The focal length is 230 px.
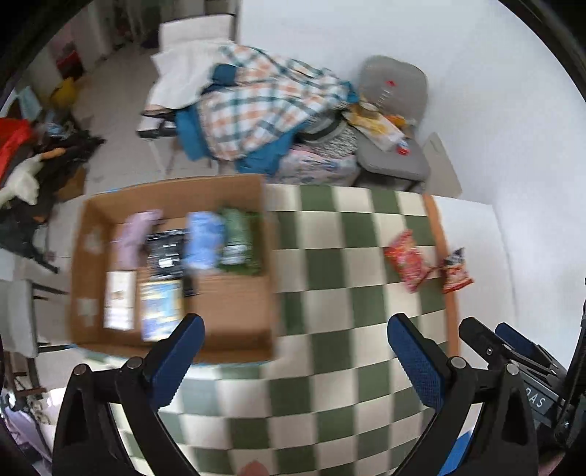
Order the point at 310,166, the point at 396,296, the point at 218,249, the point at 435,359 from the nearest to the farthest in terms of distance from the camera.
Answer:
1. the point at 435,359
2. the point at 218,249
3. the point at 396,296
4. the point at 310,166

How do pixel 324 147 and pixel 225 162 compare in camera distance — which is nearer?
pixel 324 147

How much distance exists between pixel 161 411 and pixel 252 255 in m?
0.353

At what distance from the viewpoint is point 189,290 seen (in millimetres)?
348

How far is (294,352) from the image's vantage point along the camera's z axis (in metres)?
0.360

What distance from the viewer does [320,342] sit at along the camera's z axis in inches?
14.62

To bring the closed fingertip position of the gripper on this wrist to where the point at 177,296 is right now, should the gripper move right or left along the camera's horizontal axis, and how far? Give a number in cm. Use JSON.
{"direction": "left", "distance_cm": 18.2}

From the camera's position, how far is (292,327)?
0.372m

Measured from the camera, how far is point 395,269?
43.3 centimetres

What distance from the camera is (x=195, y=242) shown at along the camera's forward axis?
0.340m

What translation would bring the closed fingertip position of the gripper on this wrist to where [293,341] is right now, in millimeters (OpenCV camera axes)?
(-1, 124, 235)

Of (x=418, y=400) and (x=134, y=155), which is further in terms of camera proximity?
(x=134, y=155)

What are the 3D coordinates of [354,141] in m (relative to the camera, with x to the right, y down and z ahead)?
(0.277, -0.499, 0.929)

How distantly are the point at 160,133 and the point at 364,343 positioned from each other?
1146 mm

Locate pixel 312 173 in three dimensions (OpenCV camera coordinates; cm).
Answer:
(8.5, -36.3, 103.5)

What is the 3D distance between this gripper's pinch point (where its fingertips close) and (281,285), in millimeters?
263

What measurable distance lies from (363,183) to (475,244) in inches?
27.33

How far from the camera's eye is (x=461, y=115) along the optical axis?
0.684m

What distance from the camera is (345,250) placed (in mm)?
428

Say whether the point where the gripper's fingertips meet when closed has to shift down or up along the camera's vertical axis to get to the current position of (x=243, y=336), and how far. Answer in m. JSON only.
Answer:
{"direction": "down", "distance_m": 0.108}

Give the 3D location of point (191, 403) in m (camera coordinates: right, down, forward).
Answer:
(-0.185, 0.276, 0.301)

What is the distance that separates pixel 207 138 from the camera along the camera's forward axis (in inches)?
32.90

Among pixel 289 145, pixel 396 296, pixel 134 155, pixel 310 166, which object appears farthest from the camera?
pixel 134 155

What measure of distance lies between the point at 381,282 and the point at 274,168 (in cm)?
73.4

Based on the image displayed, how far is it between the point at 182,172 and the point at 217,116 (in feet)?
2.039

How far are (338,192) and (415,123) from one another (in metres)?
0.962

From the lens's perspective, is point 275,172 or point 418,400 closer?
point 418,400
